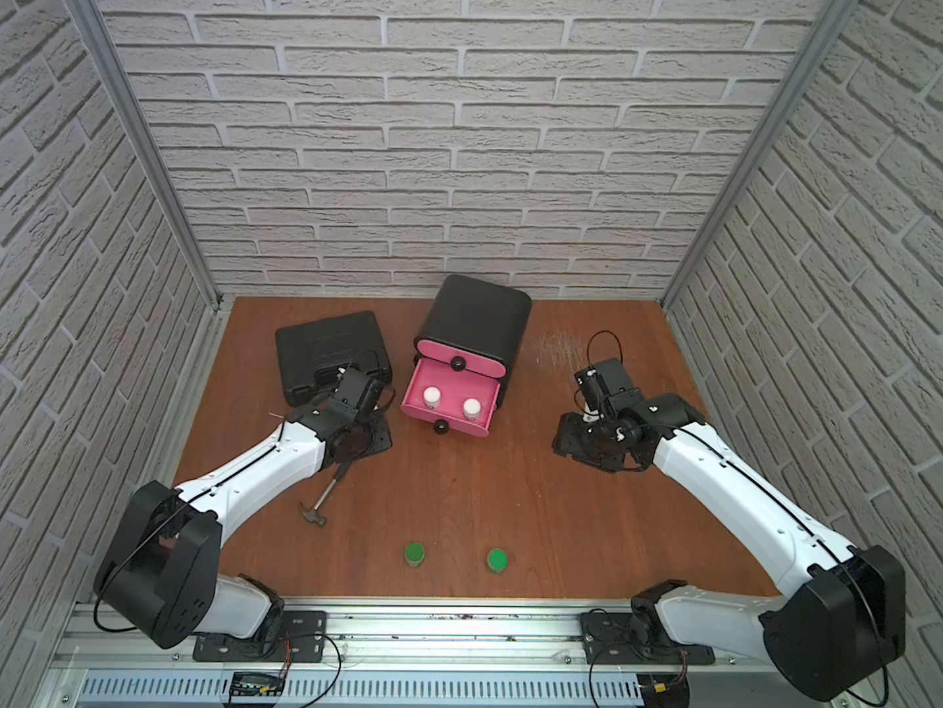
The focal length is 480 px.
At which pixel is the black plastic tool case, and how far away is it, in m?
(301, 351), 1.056 m
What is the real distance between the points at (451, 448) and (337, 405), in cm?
36.1
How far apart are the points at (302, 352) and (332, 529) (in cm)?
38.5
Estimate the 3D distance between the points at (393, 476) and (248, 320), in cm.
55.7
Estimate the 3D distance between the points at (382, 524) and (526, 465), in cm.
30.4
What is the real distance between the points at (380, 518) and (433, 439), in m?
0.19
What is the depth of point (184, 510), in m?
0.46
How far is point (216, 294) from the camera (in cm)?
124.2
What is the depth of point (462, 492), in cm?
91.0
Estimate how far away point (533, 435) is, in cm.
99.0
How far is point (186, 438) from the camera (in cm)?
98.4
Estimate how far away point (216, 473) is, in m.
0.50
